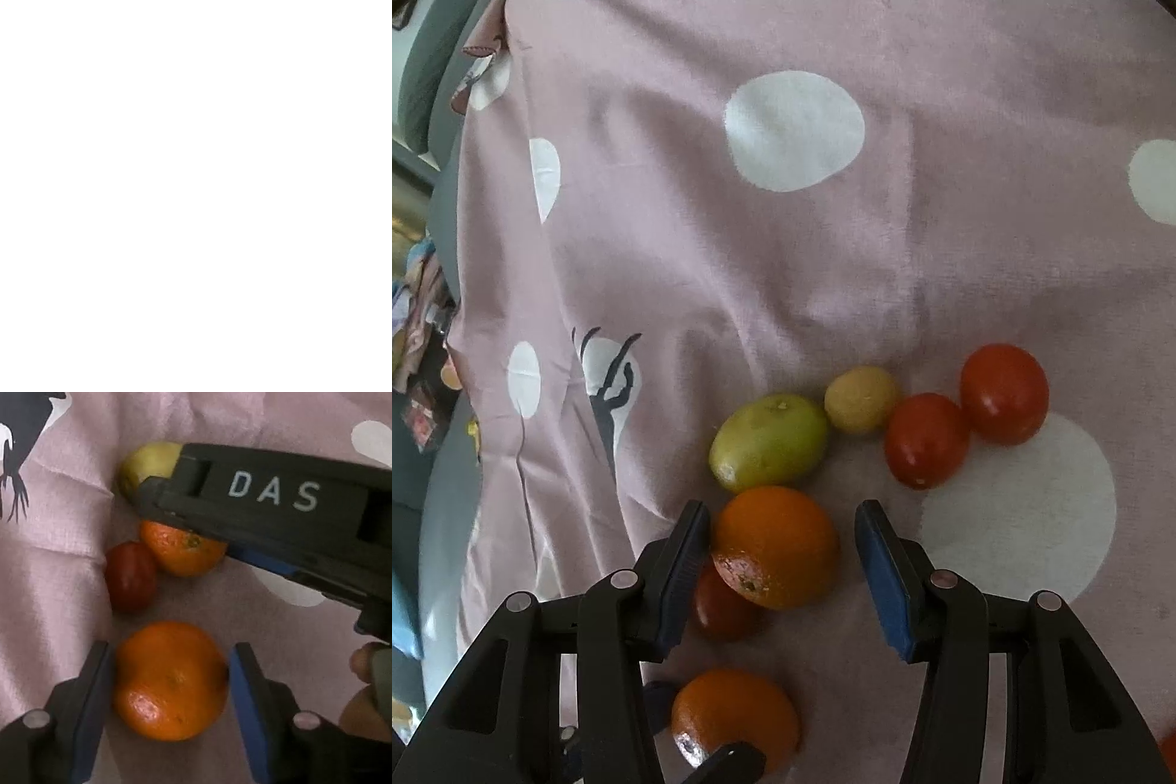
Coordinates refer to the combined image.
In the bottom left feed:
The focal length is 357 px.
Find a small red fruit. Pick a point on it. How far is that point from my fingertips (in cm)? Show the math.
Where the fingertips would meet: at (176, 657), depth ~ 13.1 cm
Small red fruit: at (132, 577), depth ~ 15.2 cm
Ahead = object depth - fingertip depth = 15.2 - 13.1 = 2.1 cm
Right of the fingertips ~ -1.9 cm
Down from the fingertips ~ -2.9 cm
Distance = sqrt(ahead**2 + right**2 + down**2) = sqrt(2.1**2 + (-1.9)**2 + (-2.9)**2) = 4.1 cm
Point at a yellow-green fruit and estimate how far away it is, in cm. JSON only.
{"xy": [149, 464], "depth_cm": 17.0}
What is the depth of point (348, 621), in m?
0.201
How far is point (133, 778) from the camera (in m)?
0.123
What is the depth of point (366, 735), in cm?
8.0
